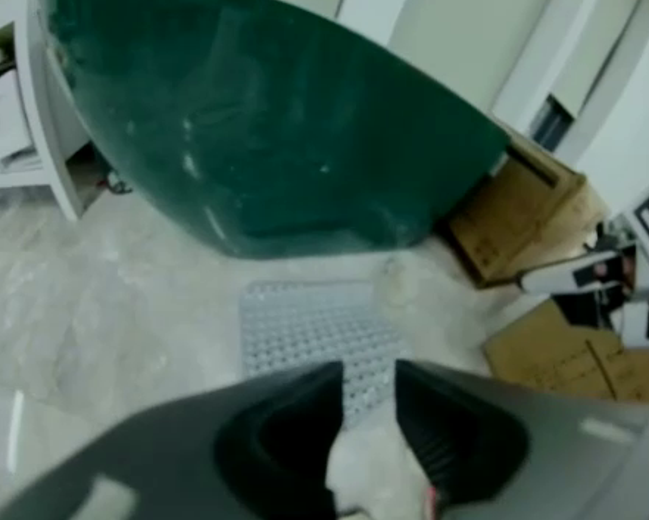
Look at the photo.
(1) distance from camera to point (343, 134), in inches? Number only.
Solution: 13.4
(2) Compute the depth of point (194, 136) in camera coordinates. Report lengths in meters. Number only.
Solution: 0.294
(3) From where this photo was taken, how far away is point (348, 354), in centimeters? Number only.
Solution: 45.3
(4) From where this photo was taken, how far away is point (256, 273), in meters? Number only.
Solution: 0.596
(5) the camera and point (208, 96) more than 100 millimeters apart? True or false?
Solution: True.
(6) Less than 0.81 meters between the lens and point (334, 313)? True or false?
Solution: True.
